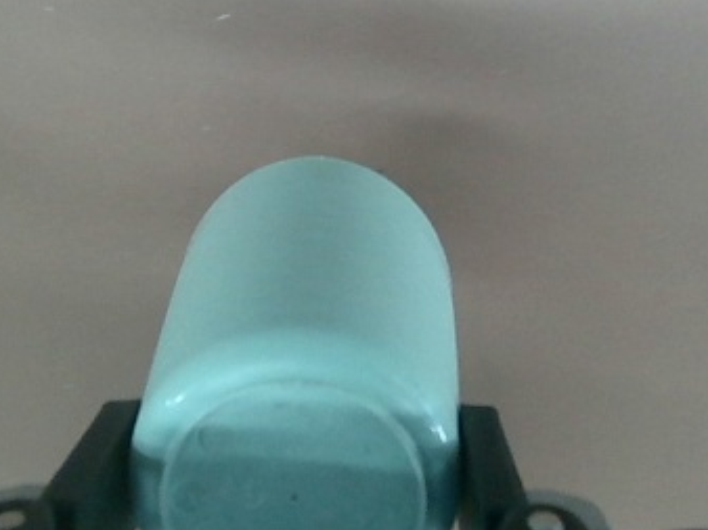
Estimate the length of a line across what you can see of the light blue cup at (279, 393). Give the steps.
Real size ≈ 5.5 cm
Endpoints: (144, 391), (458, 397)
Size in the image = sqrt((458 - 144)^2 + (397 - 391)^2) = 314 px
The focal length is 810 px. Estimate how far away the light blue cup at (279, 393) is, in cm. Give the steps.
Distance = focal length * real size / size in the image = 810 * 5.5 / 314 = 14.2 cm
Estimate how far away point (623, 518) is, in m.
0.470
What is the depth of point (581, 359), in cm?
44.3
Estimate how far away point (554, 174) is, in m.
0.416
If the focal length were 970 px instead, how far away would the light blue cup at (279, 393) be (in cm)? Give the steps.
Distance = focal length * real size / size in the image = 970 * 5.5 / 314 = 17.0 cm
